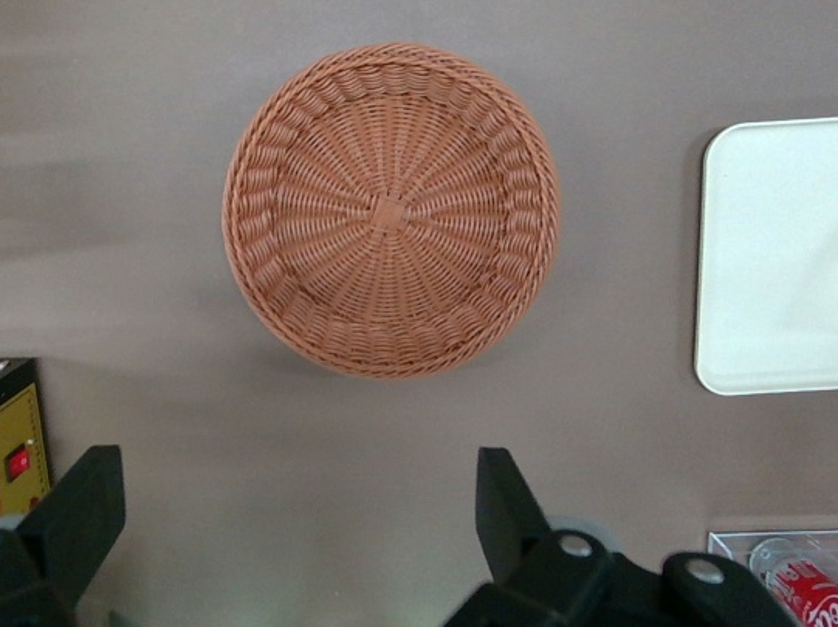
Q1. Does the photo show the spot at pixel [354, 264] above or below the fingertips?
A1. above

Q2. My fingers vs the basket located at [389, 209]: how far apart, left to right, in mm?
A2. 52 mm to the right

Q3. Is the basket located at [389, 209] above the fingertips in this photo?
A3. yes

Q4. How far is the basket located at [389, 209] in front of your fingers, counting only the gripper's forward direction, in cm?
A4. 41.4 cm

